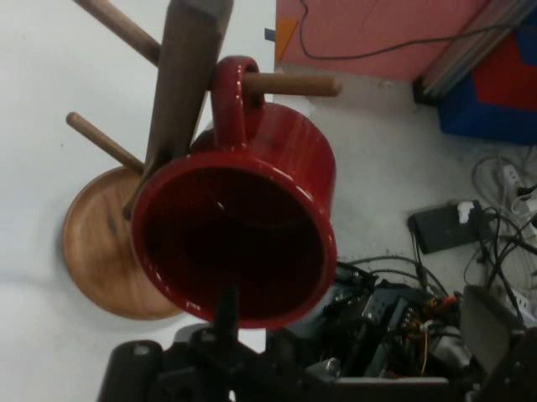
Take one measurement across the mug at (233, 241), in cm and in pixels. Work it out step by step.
Physical size ~ 12.1 cm
Edges: (191, 312), (307, 119)
Apparent size = sqrt((307 - 191)**2 + (312 - 119)**2) = 225 px
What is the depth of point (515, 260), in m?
1.310
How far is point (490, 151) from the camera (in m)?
1.424
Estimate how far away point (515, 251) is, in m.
1.317
